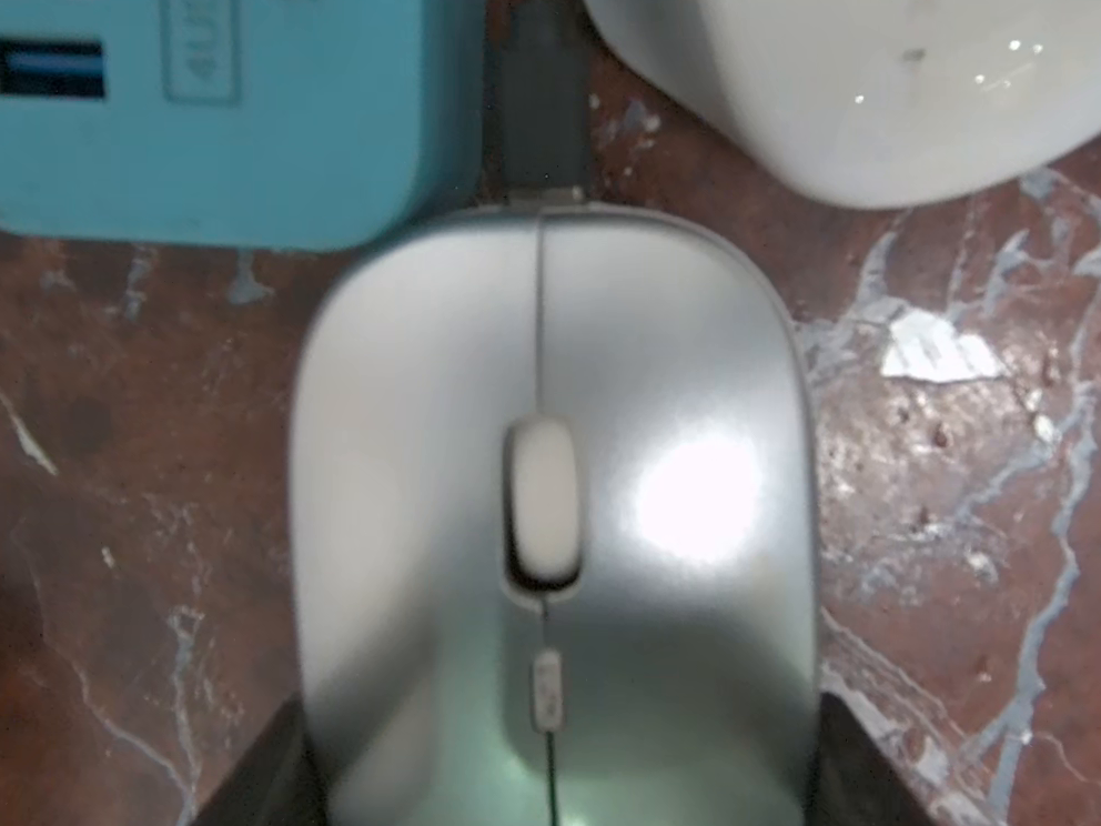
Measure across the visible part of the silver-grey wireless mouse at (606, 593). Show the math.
Actual size ≈ 5.3 cm
Edge pixels: (296, 597), (815, 591)
Size in pixels = √((815 - 296)² + (597 - 591)²) = 519 px
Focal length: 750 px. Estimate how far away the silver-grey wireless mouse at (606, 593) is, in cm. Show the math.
Depth = focal length × actual size / size in pixels = 750 × 5.3 / 519 = 7.7 cm
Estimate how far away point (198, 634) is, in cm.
11.5
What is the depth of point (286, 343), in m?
0.106
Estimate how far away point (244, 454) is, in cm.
10.9
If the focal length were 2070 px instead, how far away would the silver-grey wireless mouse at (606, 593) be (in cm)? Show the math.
Depth = focal length × actual size / size in pixels = 2070 × 5.3 / 519 = 21.1 cm
